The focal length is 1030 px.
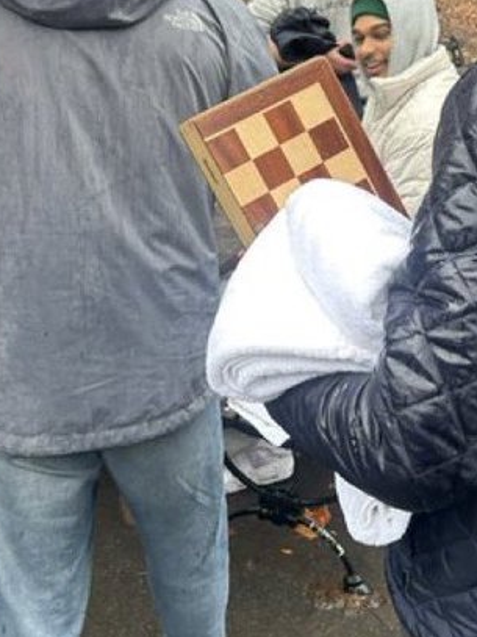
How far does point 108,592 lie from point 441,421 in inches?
93.4

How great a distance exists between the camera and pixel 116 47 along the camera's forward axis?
6.34ft

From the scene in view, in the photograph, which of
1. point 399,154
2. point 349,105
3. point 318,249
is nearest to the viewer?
point 318,249

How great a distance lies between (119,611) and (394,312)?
226 centimetres

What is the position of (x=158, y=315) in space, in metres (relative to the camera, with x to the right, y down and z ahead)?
(-0.16, -0.01, 2.10)

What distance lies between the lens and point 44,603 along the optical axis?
220 centimetres

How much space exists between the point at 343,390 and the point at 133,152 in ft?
2.61

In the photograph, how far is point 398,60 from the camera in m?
3.23

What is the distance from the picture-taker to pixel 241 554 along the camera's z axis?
362 centimetres

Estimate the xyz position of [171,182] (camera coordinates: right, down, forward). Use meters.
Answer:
(-0.13, -0.27, 2.04)

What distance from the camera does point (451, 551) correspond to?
145 cm

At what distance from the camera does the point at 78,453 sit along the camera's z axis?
2.11 m

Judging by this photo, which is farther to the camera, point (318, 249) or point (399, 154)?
point (399, 154)

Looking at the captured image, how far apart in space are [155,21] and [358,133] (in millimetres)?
491

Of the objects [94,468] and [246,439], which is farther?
[246,439]

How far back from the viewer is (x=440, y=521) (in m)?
1.46

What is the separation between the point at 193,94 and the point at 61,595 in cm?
107

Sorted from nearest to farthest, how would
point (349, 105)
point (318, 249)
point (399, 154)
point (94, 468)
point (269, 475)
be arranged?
point (318, 249) → point (349, 105) → point (94, 468) → point (399, 154) → point (269, 475)

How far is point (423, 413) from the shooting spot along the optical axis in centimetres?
126

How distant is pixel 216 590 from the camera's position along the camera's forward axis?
2.57 metres

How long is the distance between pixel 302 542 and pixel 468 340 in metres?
2.59

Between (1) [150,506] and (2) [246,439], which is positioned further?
(2) [246,439]

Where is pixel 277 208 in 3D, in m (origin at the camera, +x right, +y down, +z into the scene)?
(0.07, -0.18, 1.69)
